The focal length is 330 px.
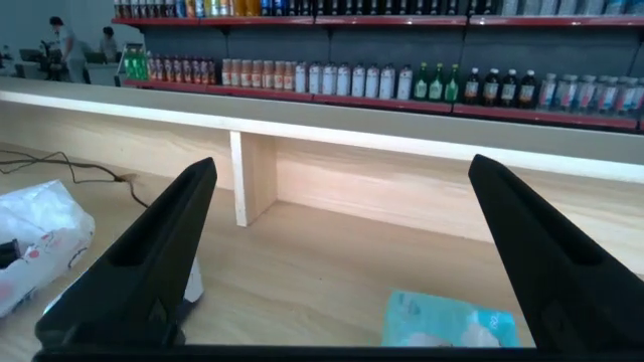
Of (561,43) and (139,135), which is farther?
(561,43)

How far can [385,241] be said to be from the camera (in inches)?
17.61

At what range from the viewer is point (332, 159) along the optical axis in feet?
1.611

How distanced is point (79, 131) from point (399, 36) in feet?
5.139

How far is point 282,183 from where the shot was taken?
546 millimetres

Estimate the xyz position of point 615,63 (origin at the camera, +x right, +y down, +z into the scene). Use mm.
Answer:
(1310, -543, 1450)

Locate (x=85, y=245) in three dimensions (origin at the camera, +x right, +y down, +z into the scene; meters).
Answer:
(-0.321, 0.083, 0.443)

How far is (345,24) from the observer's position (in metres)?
1.725

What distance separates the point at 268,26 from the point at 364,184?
6.053ft

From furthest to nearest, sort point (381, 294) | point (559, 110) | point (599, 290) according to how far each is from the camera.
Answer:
point (559, 110), point (381, 294), point (599, 290)

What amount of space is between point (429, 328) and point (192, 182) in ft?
0.768

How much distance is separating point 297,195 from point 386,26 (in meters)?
1.533

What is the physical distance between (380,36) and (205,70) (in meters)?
1.102

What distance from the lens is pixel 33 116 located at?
0.742 m

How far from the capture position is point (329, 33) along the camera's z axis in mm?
1881

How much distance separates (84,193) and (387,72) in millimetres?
1493

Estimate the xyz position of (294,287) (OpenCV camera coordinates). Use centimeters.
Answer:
(-3.0, 11.5, 36.8)

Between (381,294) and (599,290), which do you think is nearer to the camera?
(599,290)

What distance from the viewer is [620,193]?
0.352 meters

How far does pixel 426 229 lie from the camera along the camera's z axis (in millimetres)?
471

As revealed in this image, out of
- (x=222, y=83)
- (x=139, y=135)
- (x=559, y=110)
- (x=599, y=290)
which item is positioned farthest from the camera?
(x=222, y=83)

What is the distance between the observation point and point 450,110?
1.559 metres
